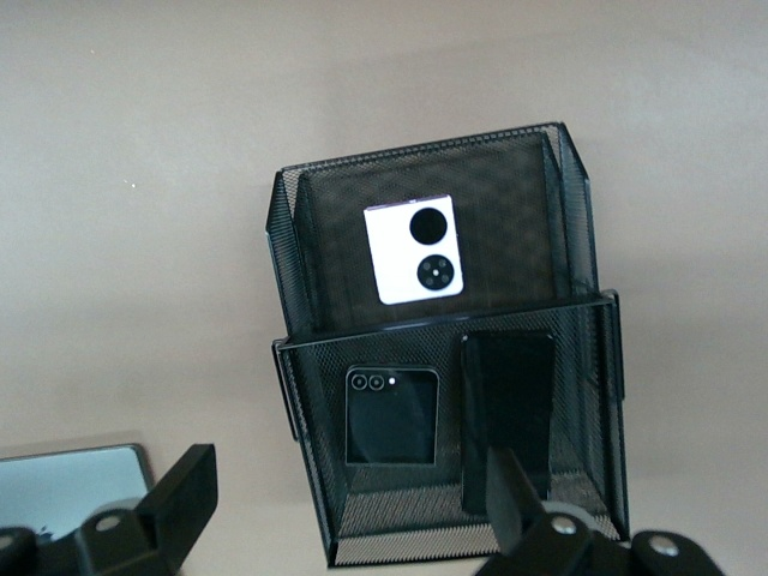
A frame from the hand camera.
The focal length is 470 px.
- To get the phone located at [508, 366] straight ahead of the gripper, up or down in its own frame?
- down
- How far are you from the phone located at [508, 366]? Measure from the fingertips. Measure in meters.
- 0.214 m
